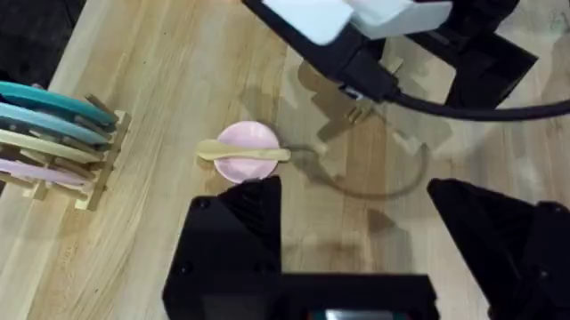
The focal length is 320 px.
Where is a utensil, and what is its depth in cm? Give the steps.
Pixel: (212, 150)
Opposite edges: (197, 150), (287, 150)
Size in the image = 287 - 197 = 90 px
Physical size ≈ 10.5 cm
Distance = focal length * physical size / size in the image = 320 * 10.5 / 90 = 37.3 cm
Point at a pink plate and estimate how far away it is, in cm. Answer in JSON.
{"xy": [248, 133], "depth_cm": 39.4}
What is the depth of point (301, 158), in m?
0.389
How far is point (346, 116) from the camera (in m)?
0.405
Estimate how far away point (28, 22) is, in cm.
165.7
